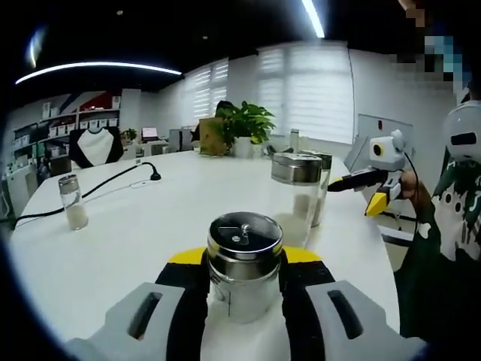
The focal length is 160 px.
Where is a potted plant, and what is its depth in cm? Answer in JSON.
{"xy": [246, 125], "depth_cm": 90.9}
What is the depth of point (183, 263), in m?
0.08
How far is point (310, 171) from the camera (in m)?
0.14
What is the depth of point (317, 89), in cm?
194.7
